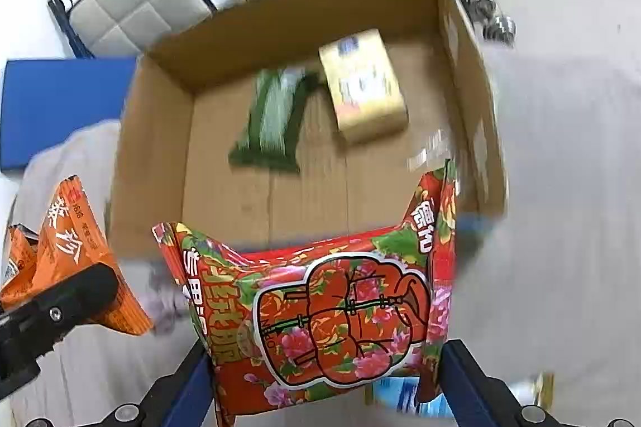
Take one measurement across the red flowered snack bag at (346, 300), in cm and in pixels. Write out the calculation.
True size: about 8.0 cm
Edge pixels: (198, 333), (452, 277)
Size in the image = sqrt((452 - 198)^2 + (333 - 277)^2) = 260 px
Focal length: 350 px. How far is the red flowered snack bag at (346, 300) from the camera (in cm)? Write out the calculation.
Distance = focal length * true size / size in the image = 350 * 8.0 / 260 = 10.8 cm
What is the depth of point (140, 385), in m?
0.379
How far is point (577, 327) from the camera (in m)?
0.244
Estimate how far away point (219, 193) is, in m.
0.366
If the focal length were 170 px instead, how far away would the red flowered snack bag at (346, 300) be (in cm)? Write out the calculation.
Distance = focal length * true size / size in the image = 170 * 8.0 / 260 = 5.2 cm
